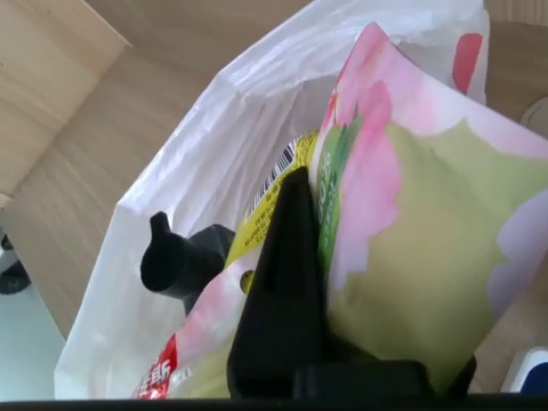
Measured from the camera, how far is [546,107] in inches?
10.32

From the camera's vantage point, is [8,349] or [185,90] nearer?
[185,90]

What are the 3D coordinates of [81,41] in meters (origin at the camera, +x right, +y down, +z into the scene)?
(-0.270, -0.231, 0.533)

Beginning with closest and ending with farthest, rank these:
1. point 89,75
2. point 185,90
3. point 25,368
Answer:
point 185,90 < point 89,75 < point 25,368

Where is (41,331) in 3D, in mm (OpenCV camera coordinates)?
(-866, 472, 1427)

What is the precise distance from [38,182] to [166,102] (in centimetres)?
22.5

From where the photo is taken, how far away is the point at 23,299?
5.062ft

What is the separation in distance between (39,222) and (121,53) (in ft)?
0.90

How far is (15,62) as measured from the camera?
0.50 m

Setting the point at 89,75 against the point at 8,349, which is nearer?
the point at 89,75

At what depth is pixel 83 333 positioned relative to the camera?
275 mm

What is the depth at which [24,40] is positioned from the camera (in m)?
0.49

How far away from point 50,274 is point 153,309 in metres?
0.20

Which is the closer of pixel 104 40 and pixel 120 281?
pixel 120 281

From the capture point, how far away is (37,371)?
1347 millimetres

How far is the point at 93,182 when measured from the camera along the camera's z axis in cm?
46.6

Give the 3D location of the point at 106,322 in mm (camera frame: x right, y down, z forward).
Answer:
(-124, 87, 283)

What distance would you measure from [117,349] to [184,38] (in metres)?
0.42

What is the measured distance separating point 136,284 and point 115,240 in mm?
38

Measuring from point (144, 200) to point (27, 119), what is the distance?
0.38 meters

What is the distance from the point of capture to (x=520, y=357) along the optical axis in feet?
0.65

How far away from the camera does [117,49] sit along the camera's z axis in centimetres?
56.0

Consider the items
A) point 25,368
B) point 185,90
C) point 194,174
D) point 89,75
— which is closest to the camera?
point 194,174
